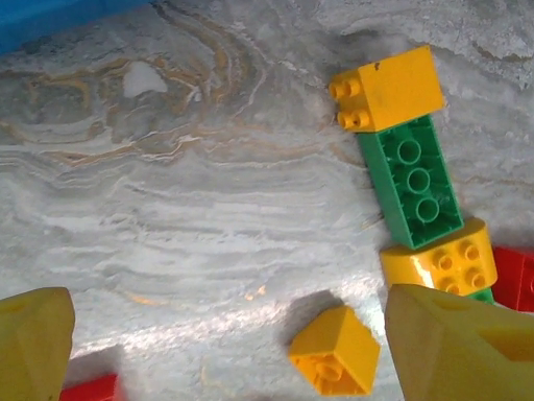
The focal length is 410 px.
If the jaws kept going straight ahead, would they pass within 0.04 m of the counter green brick at 411,178? Return a boolean.
false
Move the jaws to point at the orange brick at 334,350: how far each way in meters? Positive means right and down.
[0.052, 0.098]
Please report the left/right offset of the red brick at 522,280 from the gripper. Use meters. Count right as positive.
0.163
Q: lateral offset of the rounded yellow brick at 437,262 from the end effector's fingertips. Use meters. Use signs: + is right.
0.110
Going 0.09 m along the direction the fingers point: short of the counter green brick at 411,178 still? Return a boolean.
true
